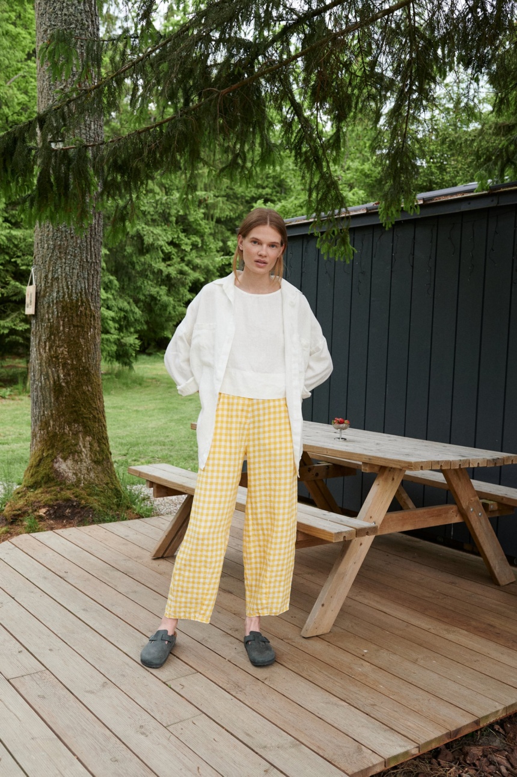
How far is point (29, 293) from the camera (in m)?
5.01
